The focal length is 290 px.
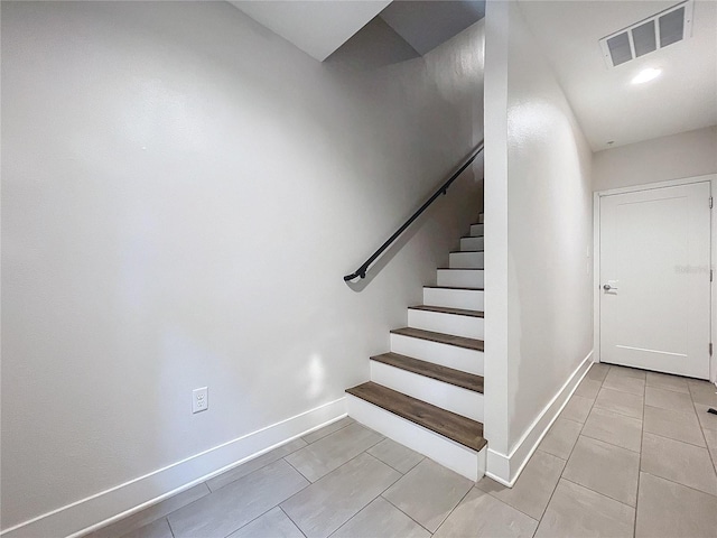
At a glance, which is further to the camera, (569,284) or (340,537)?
(569,284)

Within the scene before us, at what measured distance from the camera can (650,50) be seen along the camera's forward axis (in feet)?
6.00

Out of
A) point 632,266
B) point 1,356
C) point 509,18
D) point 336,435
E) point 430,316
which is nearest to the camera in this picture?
point 1,356

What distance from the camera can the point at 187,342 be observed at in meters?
1.44

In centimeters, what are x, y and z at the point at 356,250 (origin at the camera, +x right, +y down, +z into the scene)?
(-1, -14, 221)

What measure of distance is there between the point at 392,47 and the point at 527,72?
1.37m

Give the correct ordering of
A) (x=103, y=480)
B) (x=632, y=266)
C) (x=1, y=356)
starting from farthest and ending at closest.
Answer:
(x=632, y=266) → (x=103, y=480) → (x=1, y=356)

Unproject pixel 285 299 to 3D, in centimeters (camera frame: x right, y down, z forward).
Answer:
(-45, 19, 181)

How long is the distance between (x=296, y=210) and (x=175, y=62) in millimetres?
900

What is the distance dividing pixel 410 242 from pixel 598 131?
229 cm

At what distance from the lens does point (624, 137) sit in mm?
3107

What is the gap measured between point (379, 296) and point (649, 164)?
3341 millimetres

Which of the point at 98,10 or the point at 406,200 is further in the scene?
the point at 406,200

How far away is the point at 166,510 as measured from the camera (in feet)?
4.28

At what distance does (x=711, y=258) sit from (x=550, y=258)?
85.8 inches

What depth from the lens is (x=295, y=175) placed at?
6.03 ft

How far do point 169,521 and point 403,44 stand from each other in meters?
3.61

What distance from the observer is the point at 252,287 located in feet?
5.47

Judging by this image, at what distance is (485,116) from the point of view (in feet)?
4.87

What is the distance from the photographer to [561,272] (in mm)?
2277

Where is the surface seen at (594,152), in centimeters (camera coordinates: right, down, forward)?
(282, -139, 351)

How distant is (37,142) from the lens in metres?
1.10

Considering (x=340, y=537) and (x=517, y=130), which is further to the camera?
(x=517, y=130)
